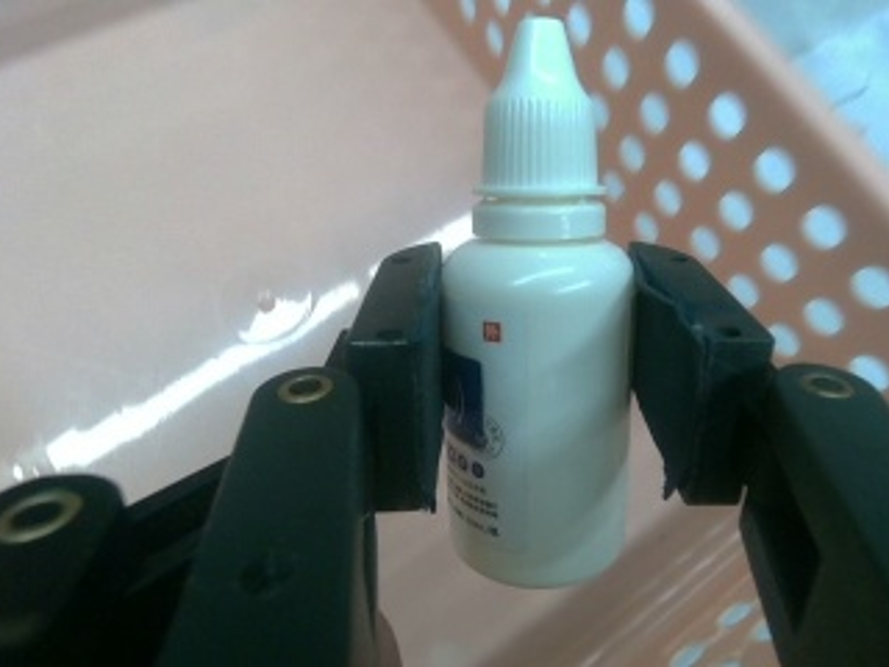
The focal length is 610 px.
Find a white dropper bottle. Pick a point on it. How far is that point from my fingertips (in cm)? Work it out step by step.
Where the fingertips would meet: at (530, 308), depth ≈ 10.8 cm
White dropper bottle: at (537, 282), depth ≈ 7.7 cm
Ahead = object depth - fingertip depth = 7.7 - 10.8 = -3.1 cm
Right of the fingertips ≈ 0.0 cm
Down from the fingertips ≈ -0.2 cm
Straight-line distance = sqrt(ahead^2 + right^2 + down^2) = sqrt((-3.1)^2 + 0.0^2 + (-0.2)^2) = 3.1 cm
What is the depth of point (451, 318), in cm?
8.4
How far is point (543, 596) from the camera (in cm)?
15.6
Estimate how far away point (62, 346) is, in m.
0.162
